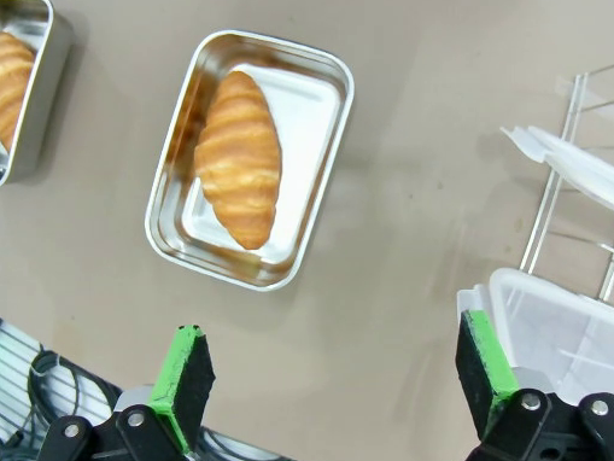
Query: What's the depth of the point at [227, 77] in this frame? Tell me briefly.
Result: Its depth is about 343 mm.
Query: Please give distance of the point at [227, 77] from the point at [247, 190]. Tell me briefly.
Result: It comes to 97 mm.
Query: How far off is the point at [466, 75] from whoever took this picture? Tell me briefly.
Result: 345 mm from the camera.
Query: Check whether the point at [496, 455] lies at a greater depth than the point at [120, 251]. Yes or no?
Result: No.
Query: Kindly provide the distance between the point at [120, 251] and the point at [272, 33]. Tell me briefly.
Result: ~245 mm
